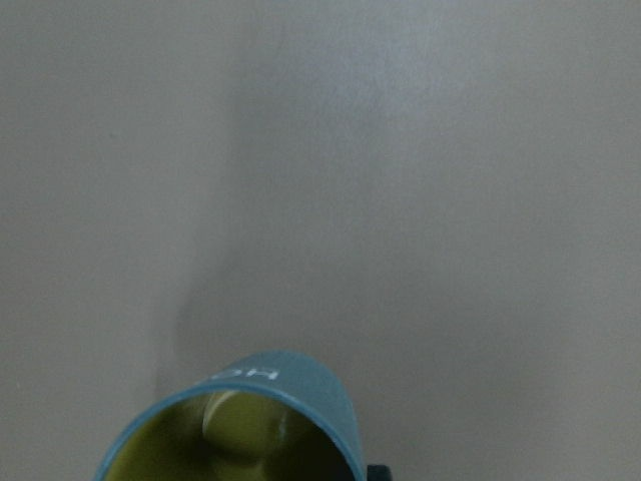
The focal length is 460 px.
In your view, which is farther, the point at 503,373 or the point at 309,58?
the point at 309,58

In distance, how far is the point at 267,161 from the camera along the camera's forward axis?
26.1 cm

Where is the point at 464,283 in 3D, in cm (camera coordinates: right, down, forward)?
(7.8, 2.4, 25.5)

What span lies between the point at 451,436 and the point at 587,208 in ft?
0.484

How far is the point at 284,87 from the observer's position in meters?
0.267

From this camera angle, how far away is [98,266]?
0.826ft

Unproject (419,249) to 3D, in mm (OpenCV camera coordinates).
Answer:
(54, 6, 257)

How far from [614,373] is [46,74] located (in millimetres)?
358

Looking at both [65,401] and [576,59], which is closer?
[65,401]

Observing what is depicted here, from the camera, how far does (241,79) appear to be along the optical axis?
0.267 m

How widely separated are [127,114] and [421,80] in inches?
6.68

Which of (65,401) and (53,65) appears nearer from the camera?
(65,401)

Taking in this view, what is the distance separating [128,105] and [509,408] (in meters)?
0.268

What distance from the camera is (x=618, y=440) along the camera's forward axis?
0.245 meters

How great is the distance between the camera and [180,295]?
25.1 centimetres

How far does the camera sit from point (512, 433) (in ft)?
0.801

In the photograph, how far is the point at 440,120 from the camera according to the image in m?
0.267

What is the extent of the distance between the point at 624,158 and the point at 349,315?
0.183m

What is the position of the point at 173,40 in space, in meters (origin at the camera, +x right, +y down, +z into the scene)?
(-0.086, -0.115, 0.269)

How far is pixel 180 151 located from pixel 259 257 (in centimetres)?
7.5

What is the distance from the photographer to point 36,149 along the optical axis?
259 millimetres
